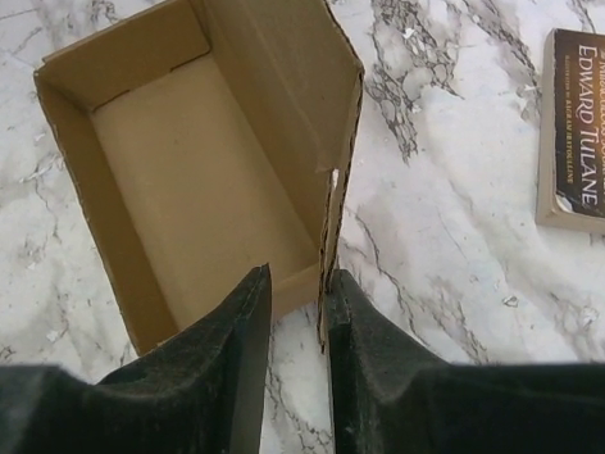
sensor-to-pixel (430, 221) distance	30.1 cm
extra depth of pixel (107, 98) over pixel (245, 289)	19.8 cm
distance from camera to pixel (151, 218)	30.3 cm
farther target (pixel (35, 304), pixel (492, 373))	pixel (35, 304)
